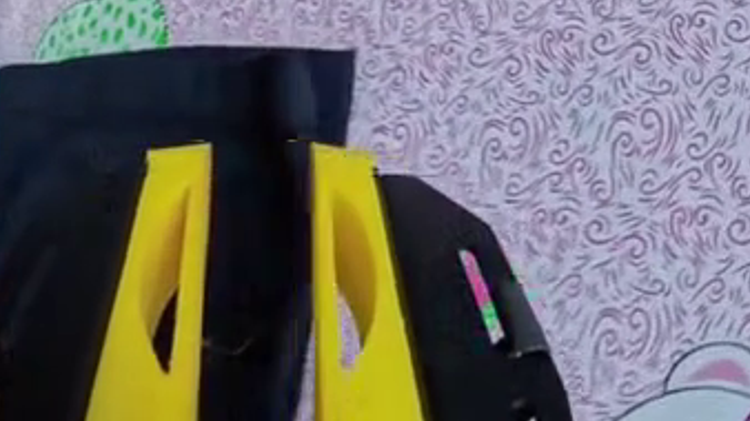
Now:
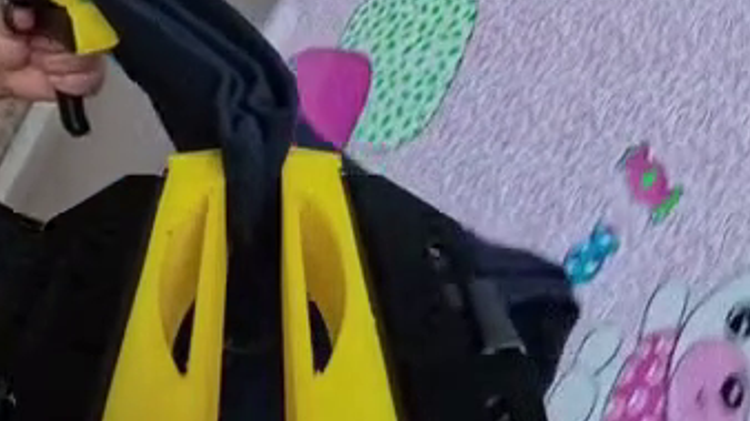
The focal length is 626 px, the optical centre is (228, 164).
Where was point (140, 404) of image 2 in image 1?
moved
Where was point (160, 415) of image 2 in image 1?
moved
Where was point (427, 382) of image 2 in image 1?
on the gripper
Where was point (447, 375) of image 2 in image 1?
on the gripper
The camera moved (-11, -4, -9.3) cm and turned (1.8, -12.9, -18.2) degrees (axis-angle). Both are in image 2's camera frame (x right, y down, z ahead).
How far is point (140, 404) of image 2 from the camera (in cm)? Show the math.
In image 1: it moved, so can't triangulate
Depth ≈ 7.3 cm
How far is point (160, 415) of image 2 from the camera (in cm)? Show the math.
In image 1: it moved, so can't triangulate
Depth ≈ 7.2 cm
